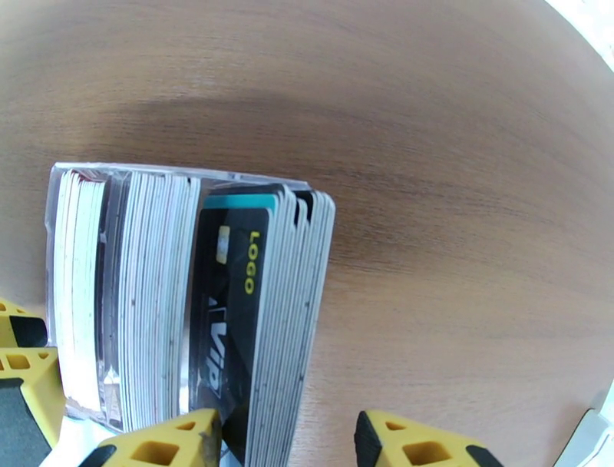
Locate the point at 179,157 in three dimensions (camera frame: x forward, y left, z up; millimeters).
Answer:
(142, 59, 46)

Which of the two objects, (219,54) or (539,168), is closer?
(219,54)

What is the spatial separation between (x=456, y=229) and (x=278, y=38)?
0.466 ft

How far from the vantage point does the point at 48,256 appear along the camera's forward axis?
13.2 cm

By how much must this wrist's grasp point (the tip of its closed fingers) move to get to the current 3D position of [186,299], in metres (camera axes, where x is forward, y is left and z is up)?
(0.011, 0.040, 0.034)

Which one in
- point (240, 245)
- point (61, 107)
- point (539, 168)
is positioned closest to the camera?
point (240, 245)

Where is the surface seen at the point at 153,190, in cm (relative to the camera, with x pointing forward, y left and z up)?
(8.2, 4.2, 1.8)

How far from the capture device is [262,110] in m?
0.145

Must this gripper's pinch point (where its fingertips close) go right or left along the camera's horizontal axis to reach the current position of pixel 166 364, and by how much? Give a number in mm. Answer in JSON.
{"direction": "left", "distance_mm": 44}

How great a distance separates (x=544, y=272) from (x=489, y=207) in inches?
3.01

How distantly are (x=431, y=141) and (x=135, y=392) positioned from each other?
178mm

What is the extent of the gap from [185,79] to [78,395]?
0.153 meters

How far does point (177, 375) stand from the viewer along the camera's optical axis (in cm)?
9.1

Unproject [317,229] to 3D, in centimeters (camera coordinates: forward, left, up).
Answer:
(8.0, -0.3, 0.6)

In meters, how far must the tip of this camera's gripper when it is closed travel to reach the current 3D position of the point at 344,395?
0.088

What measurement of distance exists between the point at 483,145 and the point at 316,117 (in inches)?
4.06

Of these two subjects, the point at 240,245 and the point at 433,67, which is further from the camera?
the point at 433,67

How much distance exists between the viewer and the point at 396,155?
0.156 m

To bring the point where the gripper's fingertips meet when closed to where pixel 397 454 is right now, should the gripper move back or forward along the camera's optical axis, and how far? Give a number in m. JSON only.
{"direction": "back", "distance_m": 0.026}

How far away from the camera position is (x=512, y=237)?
0.172 m

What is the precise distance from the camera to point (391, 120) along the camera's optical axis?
154 millimetres

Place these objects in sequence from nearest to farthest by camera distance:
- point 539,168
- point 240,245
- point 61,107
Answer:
point 240,245 → point 61,107 → point 539,168

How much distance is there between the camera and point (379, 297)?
0.539 feet

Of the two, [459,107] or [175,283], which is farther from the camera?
[459,107]

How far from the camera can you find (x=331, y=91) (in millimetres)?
148

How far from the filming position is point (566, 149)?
17.5cm

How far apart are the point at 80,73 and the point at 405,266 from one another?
0.708ft
